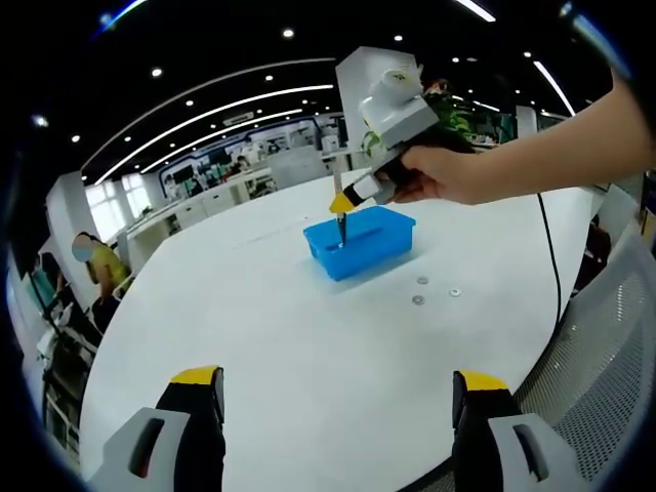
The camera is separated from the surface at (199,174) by 397 centimeters.
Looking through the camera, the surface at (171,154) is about 351 centimeters away.
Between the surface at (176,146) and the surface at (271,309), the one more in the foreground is the surface at (271,309).
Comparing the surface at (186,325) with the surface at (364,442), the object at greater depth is the surface at (186,325).
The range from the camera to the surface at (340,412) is 16 centimeters.
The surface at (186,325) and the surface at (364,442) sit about 33 centimeters from each other.
